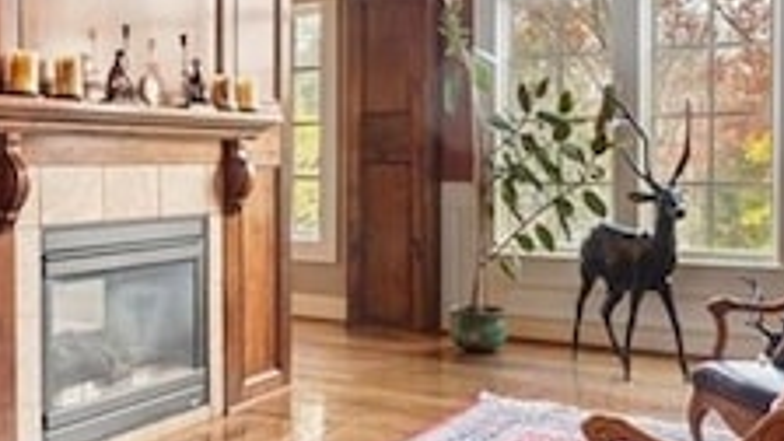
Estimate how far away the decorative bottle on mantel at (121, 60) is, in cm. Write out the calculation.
Edge pixels: (122, 24), (122, 101)
Physical size ≈ 29.9 cm
Size in the image = 101 - 24 = 77 px
Focal length ≈ 980 px
Depth = focal length * physical size / size in the image = 980 * 29.9 / 77 = 380.5 cm
